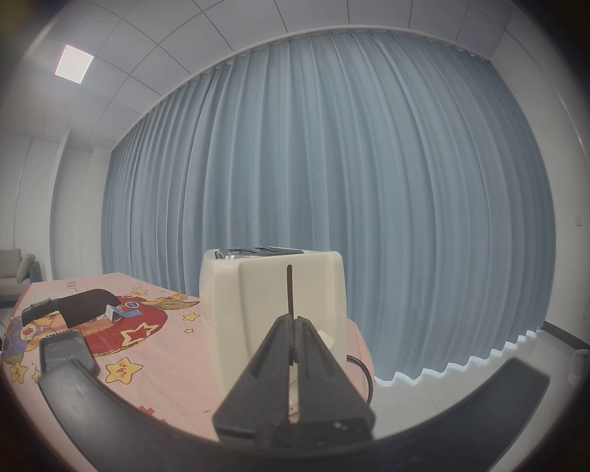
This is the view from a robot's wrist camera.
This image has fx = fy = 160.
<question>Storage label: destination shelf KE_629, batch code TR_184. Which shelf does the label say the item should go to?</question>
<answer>The label says it should go to shelf KE_629.</answer>
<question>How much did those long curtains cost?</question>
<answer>I can't tell what the curtains cost from a photo.</answer>
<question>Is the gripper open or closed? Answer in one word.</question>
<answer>Closed</answer>
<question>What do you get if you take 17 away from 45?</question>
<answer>Taking 17 away from 45 leaves 28.</answer>
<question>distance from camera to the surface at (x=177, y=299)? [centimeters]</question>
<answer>39.2cm</answer>
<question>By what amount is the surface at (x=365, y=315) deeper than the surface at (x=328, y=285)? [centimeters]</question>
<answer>62.4cm</answer>
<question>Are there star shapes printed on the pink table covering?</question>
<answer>Yes, there are yellow stars printed on it.</answer>
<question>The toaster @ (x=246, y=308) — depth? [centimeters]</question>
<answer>9.4cm</answer>
